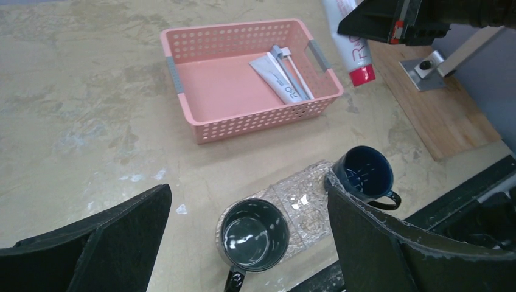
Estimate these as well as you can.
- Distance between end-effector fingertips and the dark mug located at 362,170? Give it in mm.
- 382 millimetres.
